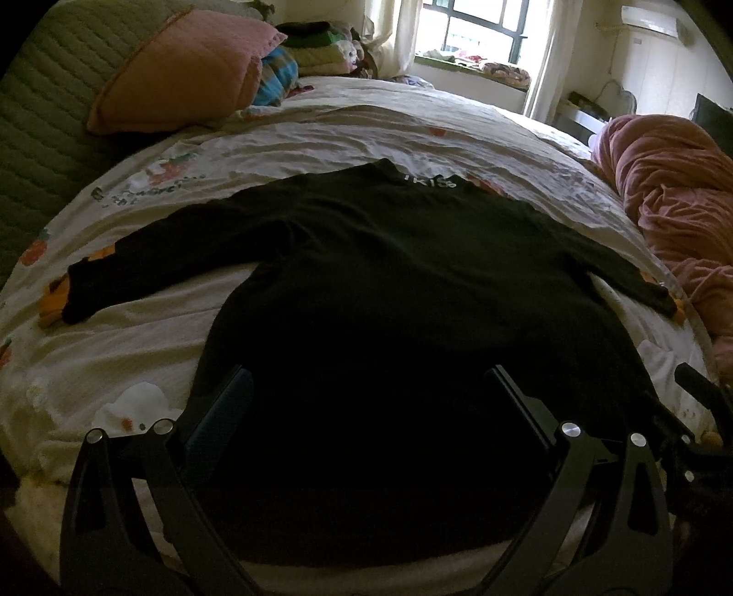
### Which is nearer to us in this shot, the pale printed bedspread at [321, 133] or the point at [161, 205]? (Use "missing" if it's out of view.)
The point at [161, 205]

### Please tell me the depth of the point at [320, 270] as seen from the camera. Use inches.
9.6 inches

